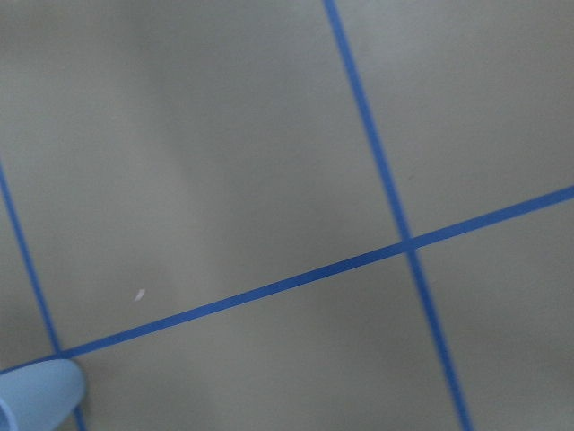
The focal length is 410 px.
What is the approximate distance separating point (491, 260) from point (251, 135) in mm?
244

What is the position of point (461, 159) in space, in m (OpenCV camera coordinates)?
(0.150, -0.048, 0.360)

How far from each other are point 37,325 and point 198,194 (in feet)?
0.81

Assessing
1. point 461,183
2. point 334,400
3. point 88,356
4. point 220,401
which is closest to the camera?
point 461,183

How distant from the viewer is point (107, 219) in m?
0.44

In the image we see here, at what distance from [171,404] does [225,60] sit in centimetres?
35.5

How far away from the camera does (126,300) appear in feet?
1.44

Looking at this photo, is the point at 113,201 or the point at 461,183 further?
the point at 113,201

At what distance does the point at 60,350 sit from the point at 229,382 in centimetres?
20.0

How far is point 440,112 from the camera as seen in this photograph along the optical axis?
1.185ft

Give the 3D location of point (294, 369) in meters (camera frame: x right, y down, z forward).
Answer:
(0.006, 0.151, 0.403)

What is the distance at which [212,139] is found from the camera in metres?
0.41

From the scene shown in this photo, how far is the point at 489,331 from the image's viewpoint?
36.2 cm

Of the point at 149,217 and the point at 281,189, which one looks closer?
the point at 281,189

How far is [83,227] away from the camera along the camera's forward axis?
44.7 centimetres

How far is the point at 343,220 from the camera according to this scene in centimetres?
38.5

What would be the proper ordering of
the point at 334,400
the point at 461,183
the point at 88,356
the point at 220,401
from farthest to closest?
the point at 88,356, the point at 220,401, the point at 334,400, the point at 461,183

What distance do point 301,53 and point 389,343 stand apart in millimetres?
280

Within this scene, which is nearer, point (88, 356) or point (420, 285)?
point (420, 285)

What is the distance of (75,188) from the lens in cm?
44.6

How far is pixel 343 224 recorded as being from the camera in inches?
15.15

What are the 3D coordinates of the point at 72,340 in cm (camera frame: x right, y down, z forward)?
(-23.9, 14.0, 45.7)

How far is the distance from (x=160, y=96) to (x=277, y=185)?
15.1cm
